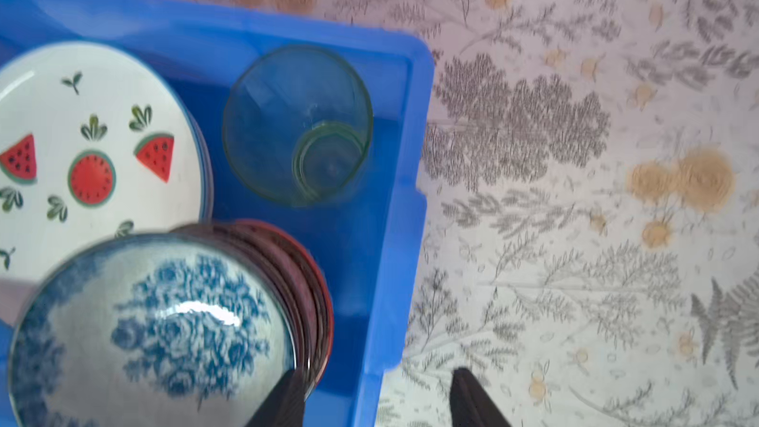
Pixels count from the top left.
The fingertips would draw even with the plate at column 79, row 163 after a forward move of 17.4 centimetres.
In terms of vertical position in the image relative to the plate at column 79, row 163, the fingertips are further down.
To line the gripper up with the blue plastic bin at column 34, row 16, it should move 22.8 centimetres to the left and 9.7 centimetres up.
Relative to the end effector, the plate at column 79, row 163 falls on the left.
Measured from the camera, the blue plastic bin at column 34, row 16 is 21.6 centimetres away.
